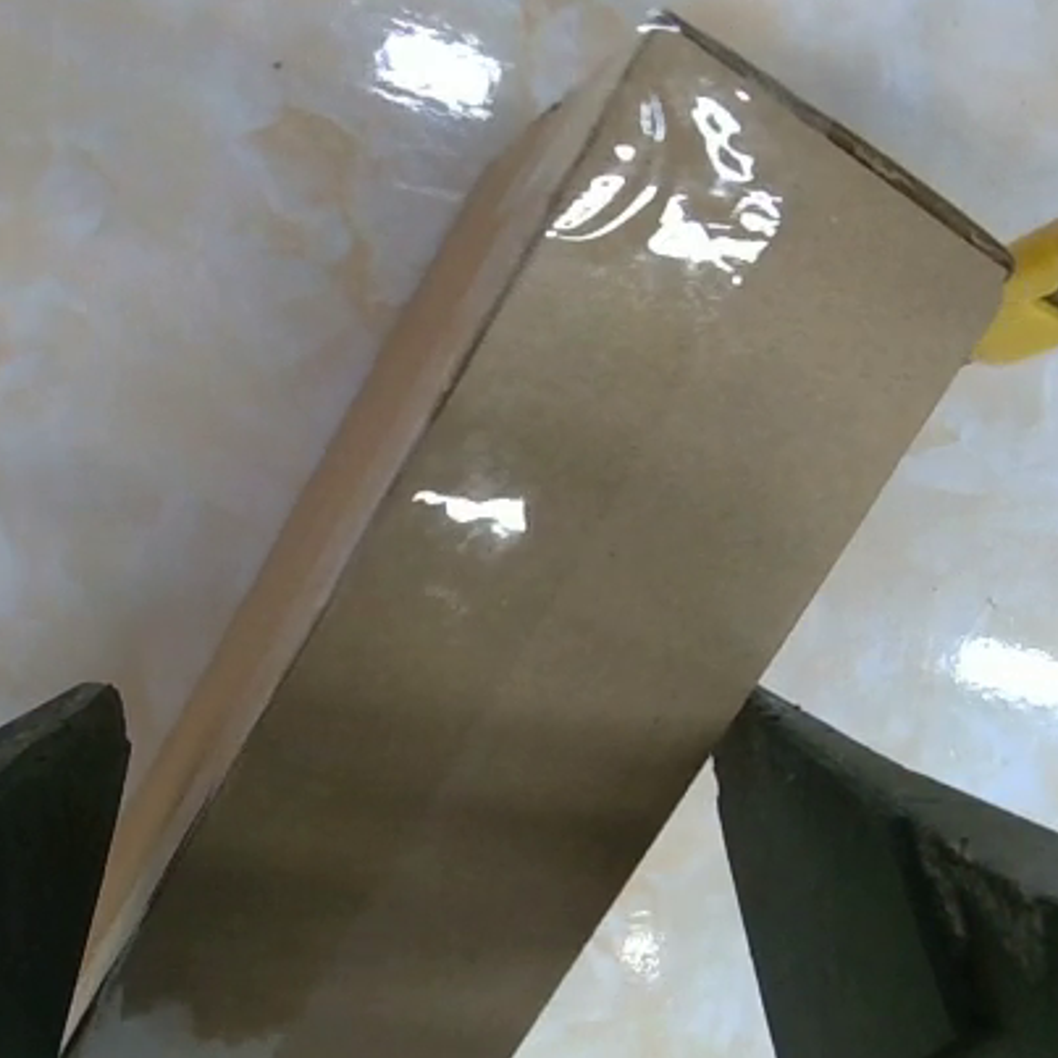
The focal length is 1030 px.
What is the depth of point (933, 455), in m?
0.217
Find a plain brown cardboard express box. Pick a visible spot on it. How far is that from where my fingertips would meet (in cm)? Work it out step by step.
Where the fingertips would meet: at (413, 708), depth ≈ 14.9 cm
Plain brown cardboard express box: at (694, 318), depth ≈ 11.1 cm
Ahead = object depth − fingertip depth = 11.1 − 14.9 = -3.8 cm
Right of the fingertips ≈ 3.0 cm
Down from the fingertips ≈ -4.7 cm
Total distance = √(ahead² + right² + down²) = √((-3.8)² + 3.0² + (-4.7)²) = 6.7 cm
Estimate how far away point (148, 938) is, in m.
0.120
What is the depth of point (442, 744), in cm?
11.9
